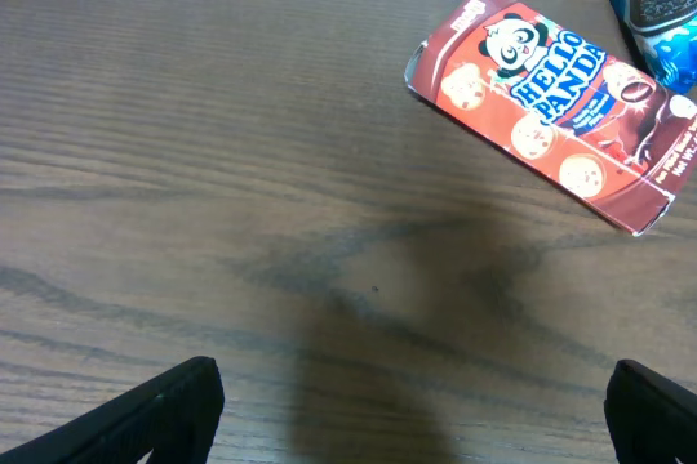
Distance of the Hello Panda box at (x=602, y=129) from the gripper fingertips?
15.8 centimeters

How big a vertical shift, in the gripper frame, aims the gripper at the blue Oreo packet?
6.5 centimeters up

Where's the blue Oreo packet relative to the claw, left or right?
Right

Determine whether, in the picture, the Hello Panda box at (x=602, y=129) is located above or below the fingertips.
Above

